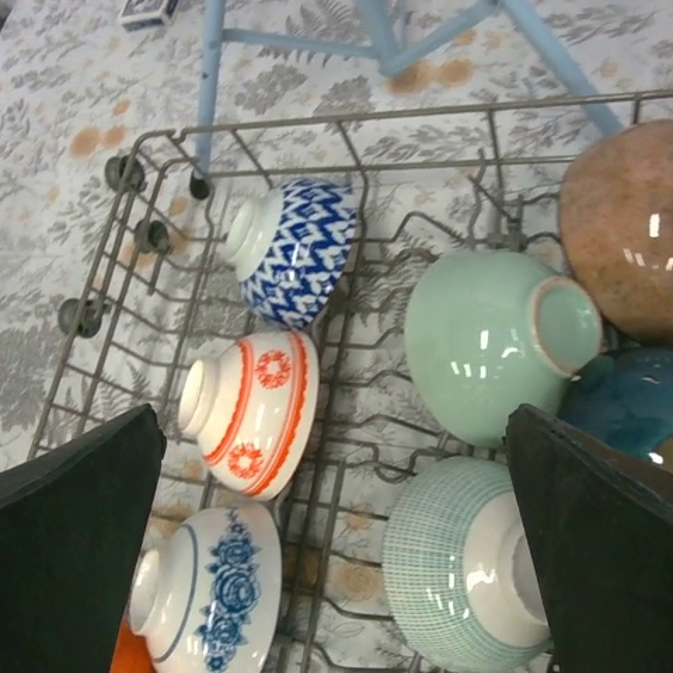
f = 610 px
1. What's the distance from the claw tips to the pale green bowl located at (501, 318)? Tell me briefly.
185 millimetres.
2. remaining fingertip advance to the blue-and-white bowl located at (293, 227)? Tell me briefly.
About 222 millimetres.
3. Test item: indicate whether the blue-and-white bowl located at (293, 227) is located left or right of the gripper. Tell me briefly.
The blue-and-white bowl located at (293, 227)? left.
